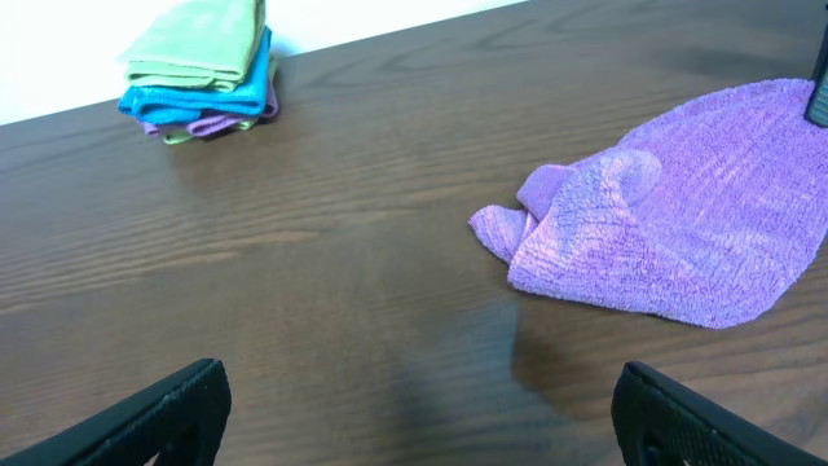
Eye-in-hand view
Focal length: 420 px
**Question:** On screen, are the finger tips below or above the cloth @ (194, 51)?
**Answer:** In the photo, the finger tips are below the cloth @ (194, 51).

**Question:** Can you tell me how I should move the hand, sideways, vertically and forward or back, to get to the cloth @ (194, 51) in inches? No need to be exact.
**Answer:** Roughly 8 inches left, 2 inches up and 14 inches forward.

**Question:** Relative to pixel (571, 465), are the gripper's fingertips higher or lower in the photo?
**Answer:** The gripper's fingertips are higher in the photo.

